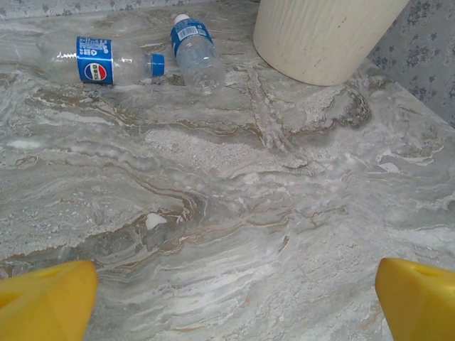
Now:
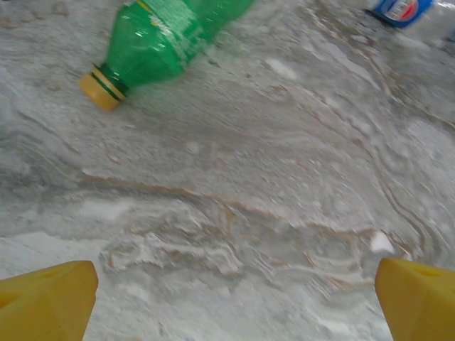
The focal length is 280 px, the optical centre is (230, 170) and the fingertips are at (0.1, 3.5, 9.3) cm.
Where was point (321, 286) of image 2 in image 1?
[116, 276]
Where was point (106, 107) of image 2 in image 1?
out of view
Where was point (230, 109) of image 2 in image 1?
out of view
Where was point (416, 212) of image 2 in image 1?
[173, 187]
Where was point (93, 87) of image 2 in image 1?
out of view
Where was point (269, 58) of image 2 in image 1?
[10, 142]
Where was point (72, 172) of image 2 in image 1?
out of view
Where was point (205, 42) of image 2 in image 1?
out of view
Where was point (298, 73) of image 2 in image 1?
[41, 141]
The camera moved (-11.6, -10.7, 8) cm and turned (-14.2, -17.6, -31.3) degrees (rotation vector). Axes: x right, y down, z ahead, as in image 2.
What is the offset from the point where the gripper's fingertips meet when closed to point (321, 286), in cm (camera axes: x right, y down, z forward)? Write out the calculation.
Match in image 1: (116, 276)
Lens distortion: small
Corrected for the turn = (116, 276) rotated by (14.2, 17.6, 31.3) degrees = (191, 156)
Shift in x = 191 − 321 = -130 px
Pixels from centre = 191 − 230 = -39 px
Depth = (focal length × move right − pixels from centre × move ahead) ÷ shift = (280 × (-11.6) − (-39) × 8) ÷ (-130) = (-3248 − (-312)) ÷ (-130) = -2936 ÷ (-130) = 22.6 cm
Right of the camera = (x − centre x) × depth ÷ focal length = (321 − 230) × 22.6 ÷ 280 = 7.3 cm
Down from the camera = (y − centre y) × depth ÷ focal length = (286 − 170) × 22.6 ÷ 280 = 9.4 cm
From the fingertips = (right, down, depth) − fingertips = (7.3, 9.4, 22.6) − (0.1, 3.5, 9.3) = (7.2, 5.9, 13.3) cm
Would closing now pinch that exact spot? no
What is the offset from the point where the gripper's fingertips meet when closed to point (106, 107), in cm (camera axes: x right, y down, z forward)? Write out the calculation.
Match in image 1: out of view, so can't triangulate
Depth ≈ 21.0 cm
Right of the camera = (x − centre x) × depth ÷ focal length = (106 − 230) × 21.0 ÷ 280 = -9.3 cm
Down from the camera = (y − centre y) × depth ÷ focal length = (107 − 170) × 21.0 ÷ 280 = -4.7 cm
From the fingertips = (right, down, depth) − fingertips = (-9.3, -4.7, 21.0) − (0.1, 3.5, 9.3) = (-9.4, -8.2, 11.7) cm
Would closing now pinch that exact spot? no
